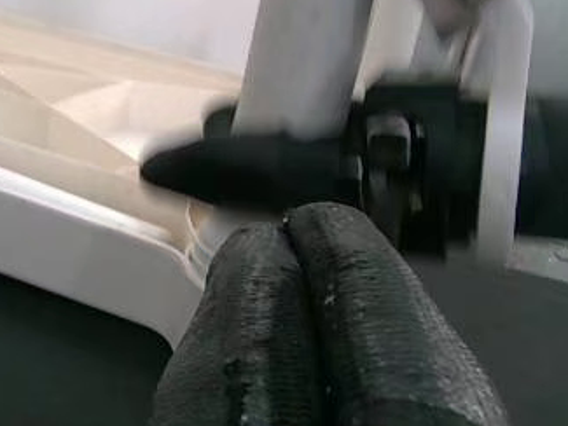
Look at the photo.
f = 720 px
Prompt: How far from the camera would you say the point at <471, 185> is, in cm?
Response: About 22.0 cm.

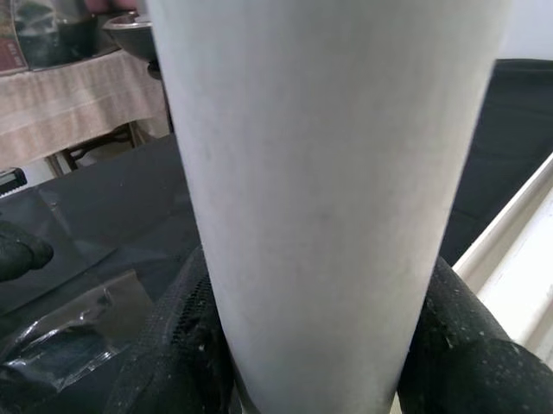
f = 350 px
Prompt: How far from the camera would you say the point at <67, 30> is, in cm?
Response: About 80.7 cm.

